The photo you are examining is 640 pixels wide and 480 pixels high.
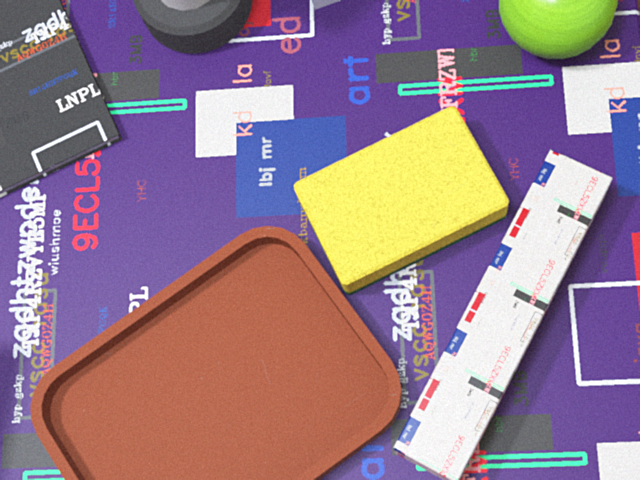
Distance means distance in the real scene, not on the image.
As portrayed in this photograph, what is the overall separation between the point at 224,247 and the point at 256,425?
0.111 meters

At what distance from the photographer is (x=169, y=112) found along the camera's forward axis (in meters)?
0.746

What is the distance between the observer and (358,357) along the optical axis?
68.3 centimetres

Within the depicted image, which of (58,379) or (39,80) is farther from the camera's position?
(39,80)

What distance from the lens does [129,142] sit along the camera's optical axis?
2.436 feet

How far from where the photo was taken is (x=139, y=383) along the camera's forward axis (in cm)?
69.3

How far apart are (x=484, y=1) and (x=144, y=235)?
0.272 m

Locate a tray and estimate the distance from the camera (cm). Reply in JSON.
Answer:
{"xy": [223, 377], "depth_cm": 68.9}

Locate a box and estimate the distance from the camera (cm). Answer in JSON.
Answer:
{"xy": [502, 317], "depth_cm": 64.6}

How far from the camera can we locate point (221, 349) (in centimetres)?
69.4

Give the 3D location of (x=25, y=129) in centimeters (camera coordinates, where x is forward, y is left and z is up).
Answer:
(74.2, 19.5, 7.3)

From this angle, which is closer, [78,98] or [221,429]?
[221,429]

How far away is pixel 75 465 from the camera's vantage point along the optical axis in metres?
0.681

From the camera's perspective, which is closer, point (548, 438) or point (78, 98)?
point (548, 438)

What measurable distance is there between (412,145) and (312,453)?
0.645 feet

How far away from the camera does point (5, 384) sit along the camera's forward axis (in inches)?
27.77

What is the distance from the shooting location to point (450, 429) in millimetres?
632

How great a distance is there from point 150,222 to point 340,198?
130 millimetres

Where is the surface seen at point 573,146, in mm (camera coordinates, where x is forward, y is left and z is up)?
(709, -161, 59)
